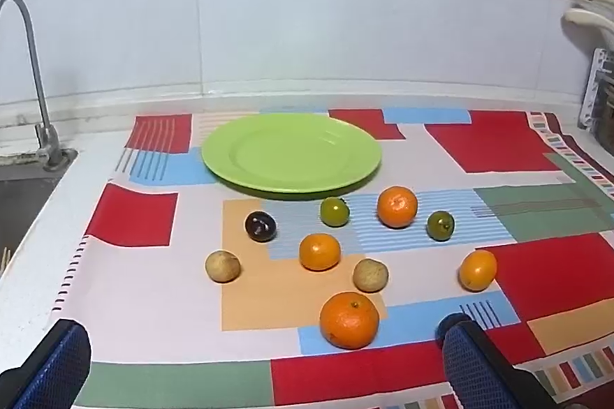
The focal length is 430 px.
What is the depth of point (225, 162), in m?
0.497
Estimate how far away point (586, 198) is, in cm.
45.2
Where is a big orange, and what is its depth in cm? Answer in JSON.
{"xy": [347, 318], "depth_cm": 27.5}
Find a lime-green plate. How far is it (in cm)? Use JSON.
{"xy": [269, 151], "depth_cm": 54.1}
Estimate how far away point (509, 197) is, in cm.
45.4
